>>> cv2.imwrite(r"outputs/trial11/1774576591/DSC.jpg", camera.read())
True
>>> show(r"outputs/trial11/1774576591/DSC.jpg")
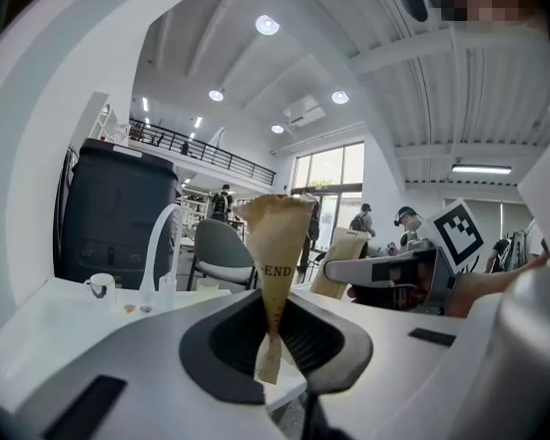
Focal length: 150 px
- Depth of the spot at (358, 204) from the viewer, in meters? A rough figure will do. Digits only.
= 4.5
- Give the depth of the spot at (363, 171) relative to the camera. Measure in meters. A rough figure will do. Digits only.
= 4.2
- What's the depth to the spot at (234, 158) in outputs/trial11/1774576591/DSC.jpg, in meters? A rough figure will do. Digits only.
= 6.0
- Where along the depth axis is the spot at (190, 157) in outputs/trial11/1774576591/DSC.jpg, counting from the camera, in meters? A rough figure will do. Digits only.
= 4.8
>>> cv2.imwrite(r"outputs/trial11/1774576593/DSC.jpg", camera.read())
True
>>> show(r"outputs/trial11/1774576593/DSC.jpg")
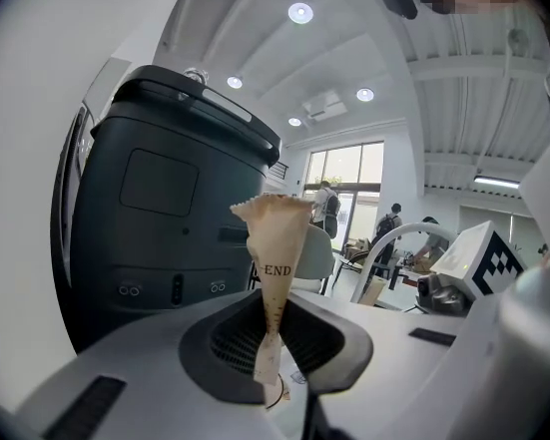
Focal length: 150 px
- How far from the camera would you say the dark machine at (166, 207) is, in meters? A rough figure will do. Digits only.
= 0.3
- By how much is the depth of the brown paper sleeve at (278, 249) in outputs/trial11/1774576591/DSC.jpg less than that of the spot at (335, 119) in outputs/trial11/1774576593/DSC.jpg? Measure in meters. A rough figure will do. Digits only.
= 4.8
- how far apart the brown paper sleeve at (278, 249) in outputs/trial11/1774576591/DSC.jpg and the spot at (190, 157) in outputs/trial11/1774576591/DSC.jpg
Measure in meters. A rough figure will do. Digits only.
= 6.1
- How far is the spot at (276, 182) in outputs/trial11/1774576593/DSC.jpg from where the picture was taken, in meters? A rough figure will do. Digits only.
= 6.7
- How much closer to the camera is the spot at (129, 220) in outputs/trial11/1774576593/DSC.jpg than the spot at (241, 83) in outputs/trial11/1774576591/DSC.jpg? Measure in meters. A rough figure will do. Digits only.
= 3.6
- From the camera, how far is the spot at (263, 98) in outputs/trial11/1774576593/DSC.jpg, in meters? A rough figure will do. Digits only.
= 4.6
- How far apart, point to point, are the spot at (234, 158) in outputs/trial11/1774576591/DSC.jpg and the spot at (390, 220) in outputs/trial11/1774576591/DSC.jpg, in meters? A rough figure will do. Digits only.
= 6.0
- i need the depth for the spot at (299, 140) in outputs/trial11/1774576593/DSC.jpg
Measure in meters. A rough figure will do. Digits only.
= 6.2
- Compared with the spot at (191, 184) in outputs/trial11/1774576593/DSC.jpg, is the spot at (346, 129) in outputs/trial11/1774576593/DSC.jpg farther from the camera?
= yes
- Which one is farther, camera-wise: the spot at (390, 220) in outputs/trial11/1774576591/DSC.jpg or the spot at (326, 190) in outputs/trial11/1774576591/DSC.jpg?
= spot at (326, 190) in outputs/trial11/1774576591/DSC.jpg
